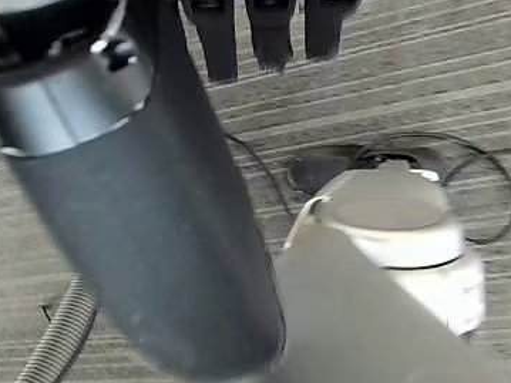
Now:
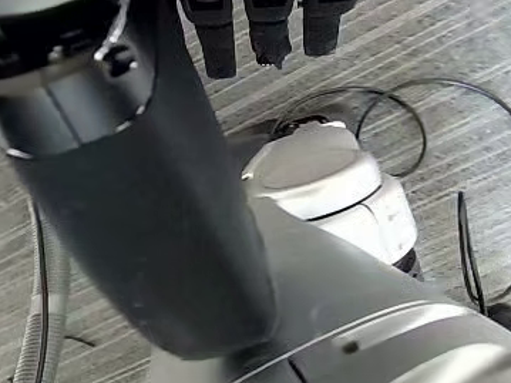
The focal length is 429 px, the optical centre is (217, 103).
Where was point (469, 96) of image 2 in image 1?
out of view
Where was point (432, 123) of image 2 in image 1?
out of view
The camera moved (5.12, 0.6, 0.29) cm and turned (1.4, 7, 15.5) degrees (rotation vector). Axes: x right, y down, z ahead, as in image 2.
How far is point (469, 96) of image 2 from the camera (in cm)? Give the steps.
In image 1: out of view, so can't triangulate
Estimated depth ≈ 56.4 cm
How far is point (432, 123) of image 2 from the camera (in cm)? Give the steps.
In image 1: out of view, so can't triangulate
Estimated depth ≈ 57.3 cm
